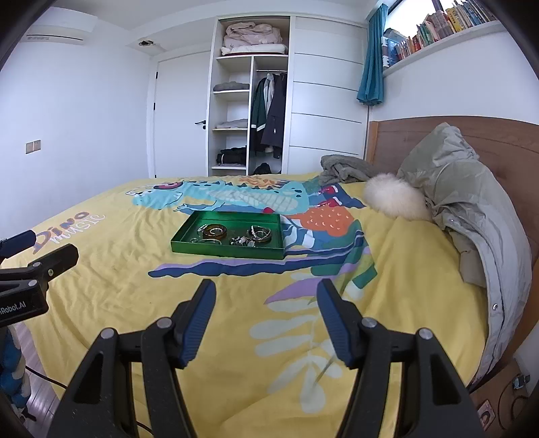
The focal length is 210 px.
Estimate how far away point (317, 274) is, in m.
0.446
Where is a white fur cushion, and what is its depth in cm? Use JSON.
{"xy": [386, 193], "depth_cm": 54.2}
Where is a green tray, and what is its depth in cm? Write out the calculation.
Pixel: (236, 222)
Edges: (177, 231), (282, 237)
Size in the image = √((282 - 177)² + (237 - 231)²) = 105 px
Actual size ≈ 31.4 cm
Distance = focal length · actual size / size in the image = 210 · 31.4 / 105 = 62.8 cm
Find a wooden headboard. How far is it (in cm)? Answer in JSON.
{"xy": [386, 139], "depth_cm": 111.0}
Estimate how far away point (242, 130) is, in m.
2.123
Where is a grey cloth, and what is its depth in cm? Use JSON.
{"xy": [339, 167], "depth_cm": 96.7}
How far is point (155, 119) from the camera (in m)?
2.194
